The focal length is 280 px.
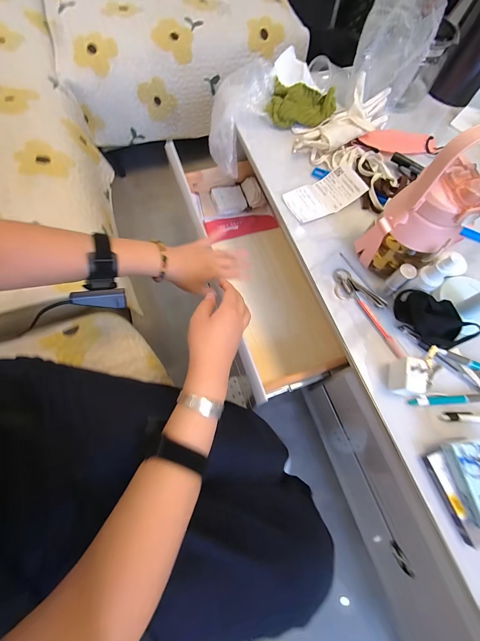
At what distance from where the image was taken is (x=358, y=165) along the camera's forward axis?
555 millimetres

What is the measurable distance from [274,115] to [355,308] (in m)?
0.455

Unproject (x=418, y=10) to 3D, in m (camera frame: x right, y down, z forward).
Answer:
(0.318, -0.549, 0.489)

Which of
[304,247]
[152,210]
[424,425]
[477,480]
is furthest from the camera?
[152,210]

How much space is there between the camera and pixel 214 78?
37.70 inches

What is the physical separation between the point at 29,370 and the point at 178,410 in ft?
0.881

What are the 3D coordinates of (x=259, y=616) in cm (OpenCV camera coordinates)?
(2.1, 32.6, 30.5)

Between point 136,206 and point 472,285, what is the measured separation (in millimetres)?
1201

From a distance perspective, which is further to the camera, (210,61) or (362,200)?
(210,61)

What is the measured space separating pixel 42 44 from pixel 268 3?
77.7 centimetres

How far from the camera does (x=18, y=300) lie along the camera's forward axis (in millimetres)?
529

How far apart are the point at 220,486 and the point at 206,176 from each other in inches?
27.84

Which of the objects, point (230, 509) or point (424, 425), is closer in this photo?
point (230, 509)

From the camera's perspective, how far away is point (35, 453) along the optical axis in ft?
1.096

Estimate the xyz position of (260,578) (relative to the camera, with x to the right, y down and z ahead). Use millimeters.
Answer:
(23, 285, 305)

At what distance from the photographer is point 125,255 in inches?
14.72

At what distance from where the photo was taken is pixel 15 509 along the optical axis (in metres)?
0.297

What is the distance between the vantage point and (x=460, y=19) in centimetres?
57.4

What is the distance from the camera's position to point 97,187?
2.729 feet

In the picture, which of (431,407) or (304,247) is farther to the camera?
(304,247)

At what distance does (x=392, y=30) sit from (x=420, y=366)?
627 mm

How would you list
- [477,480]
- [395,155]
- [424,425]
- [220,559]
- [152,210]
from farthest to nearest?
1. [152,210]
2. [395,155]
3. [424,425]
4. [477,480]
5. [220,559]

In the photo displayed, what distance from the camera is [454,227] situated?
0.359 meters
